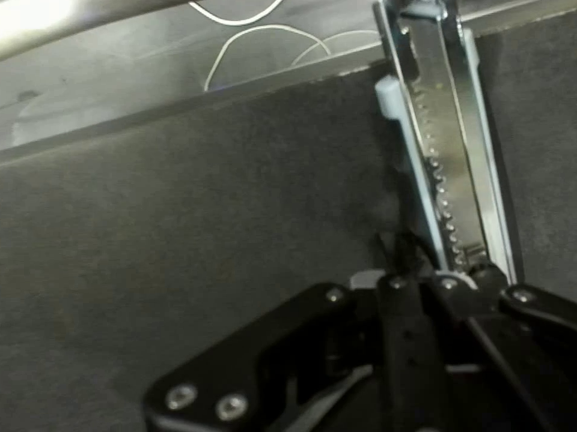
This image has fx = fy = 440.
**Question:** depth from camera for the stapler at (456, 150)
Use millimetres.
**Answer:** Roughly 139 mm.

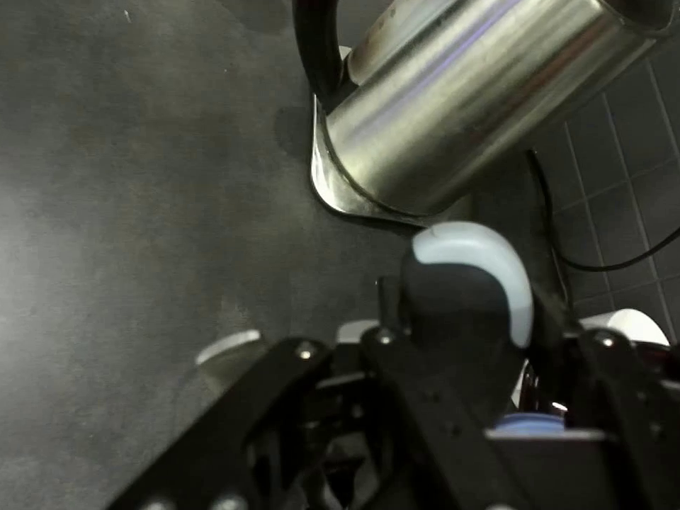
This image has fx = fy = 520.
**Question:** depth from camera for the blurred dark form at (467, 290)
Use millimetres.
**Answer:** Roughly 150 mm.

